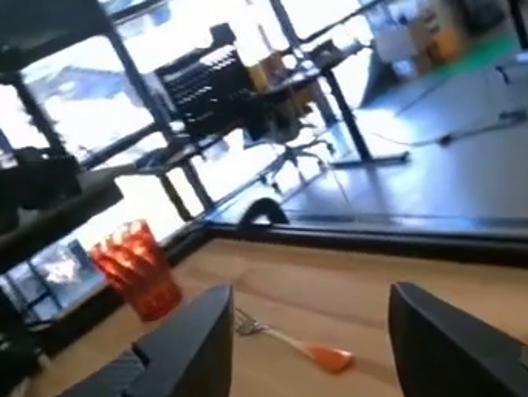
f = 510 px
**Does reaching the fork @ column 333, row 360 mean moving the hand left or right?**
right

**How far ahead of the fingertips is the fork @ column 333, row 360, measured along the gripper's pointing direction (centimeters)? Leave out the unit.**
24.9

